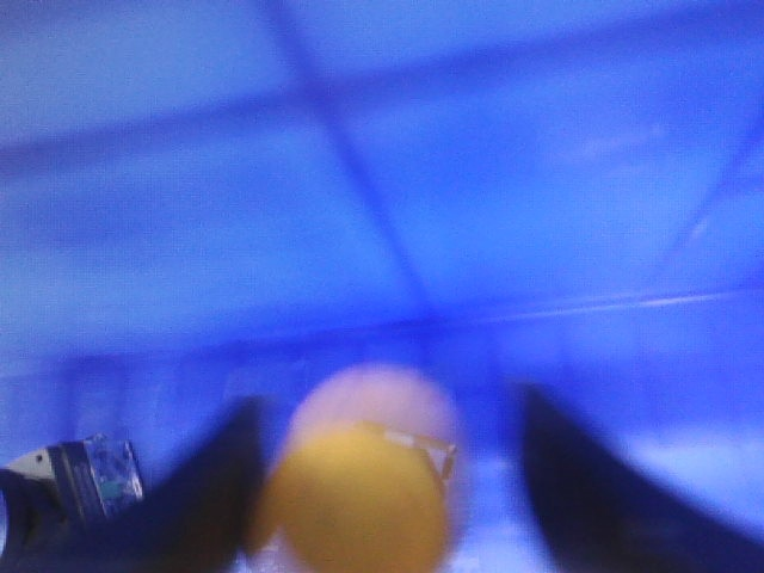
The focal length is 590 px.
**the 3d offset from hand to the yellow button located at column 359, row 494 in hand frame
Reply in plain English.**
0.6 cm left, 0.5 cm down and 1.2 cm back in the hand's frame.

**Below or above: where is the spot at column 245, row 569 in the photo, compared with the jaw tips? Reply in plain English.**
The spot at column 245, row 569 appears below the jaw tips in the photo.

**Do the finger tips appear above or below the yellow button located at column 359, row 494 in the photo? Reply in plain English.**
The finger tips appear above the yellow button located at column 359, row 494 in the photo.

